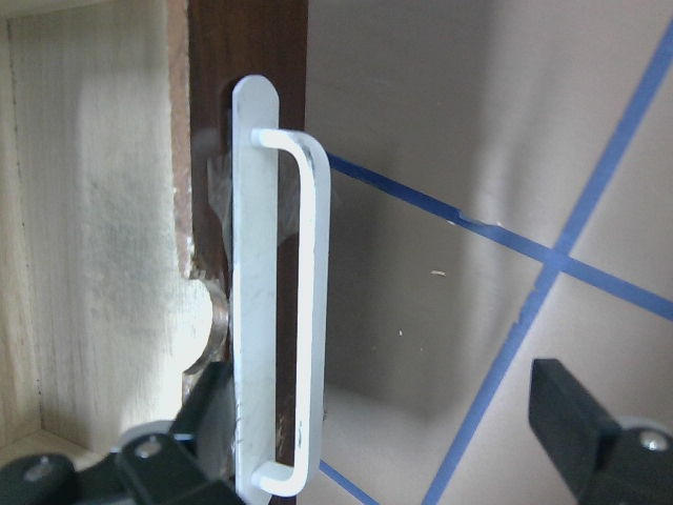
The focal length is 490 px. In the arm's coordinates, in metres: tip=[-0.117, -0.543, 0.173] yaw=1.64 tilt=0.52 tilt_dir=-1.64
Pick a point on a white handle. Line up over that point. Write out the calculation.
White handle: pixel (263, 478)
Spot straight below the gripper: (506, 279)
Error right in the image ≈ -0.070 m
Error up in the image ≈ -0.072 m
Image right, in the arm's axes = (cos(yaw), sin(yaw)) = (cos(1.64), sin(1.64)) = (-0.069, 0.998)
Image up, in the arm's axes = (-sin(yaw), cos(yaw)) = (-0.998, -0.069)
Move = error right · image right + error up · image up = -0.070 · (-0.069, 0.998) + (-0.072) · (-0.998, -0.069) = (0.077, -0.065) m
Target = tip + move = (-0.117, -0.543) + (0.077, -0.065) = (-0.040, -0.608) m
Distance to move = √(0.077² + (-0.065)²) = 0.101 m
Already lined up (within 0.02 m)? 0.101 ≥ 0.02, so no
